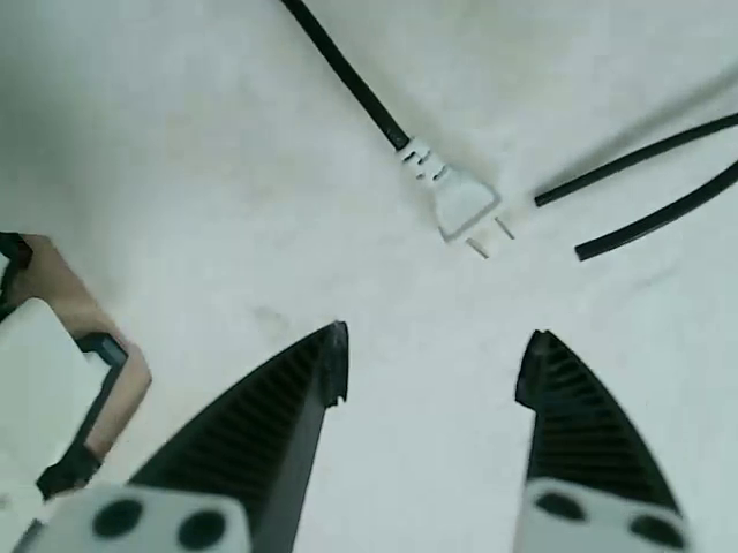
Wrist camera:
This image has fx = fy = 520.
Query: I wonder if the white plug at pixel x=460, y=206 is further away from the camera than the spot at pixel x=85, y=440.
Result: Nope.
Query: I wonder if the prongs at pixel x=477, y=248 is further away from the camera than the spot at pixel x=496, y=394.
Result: Nope.
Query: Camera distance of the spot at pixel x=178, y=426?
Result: Approximately 23.0 cm.
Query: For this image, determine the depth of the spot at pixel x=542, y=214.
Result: Approximately 19.0 cm.
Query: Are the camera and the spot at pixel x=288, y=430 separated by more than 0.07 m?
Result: Yep.
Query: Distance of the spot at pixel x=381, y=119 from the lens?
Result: Approximately 17.2 cm.
